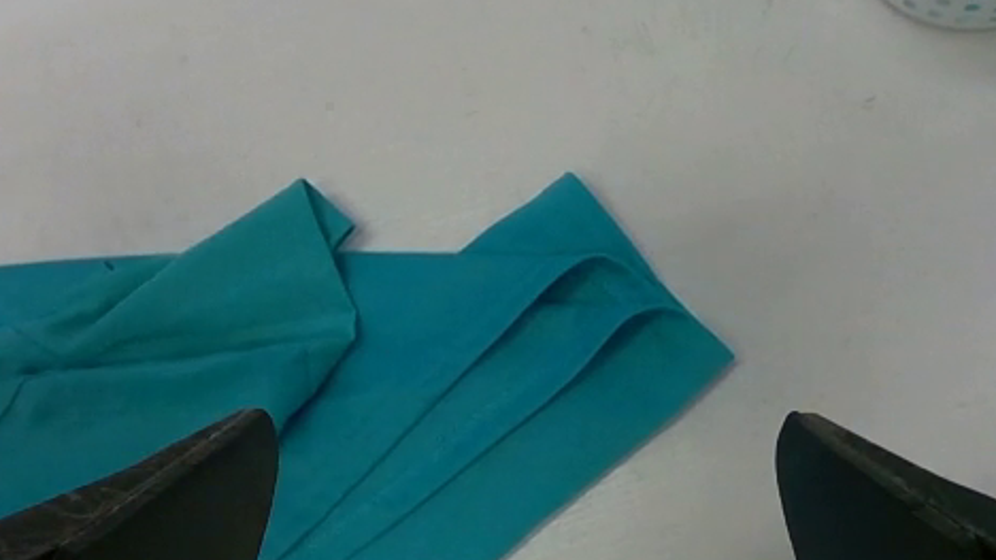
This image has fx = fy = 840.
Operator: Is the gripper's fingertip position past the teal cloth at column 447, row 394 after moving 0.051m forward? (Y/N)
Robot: N
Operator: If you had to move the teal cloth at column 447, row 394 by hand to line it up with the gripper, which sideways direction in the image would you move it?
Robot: right
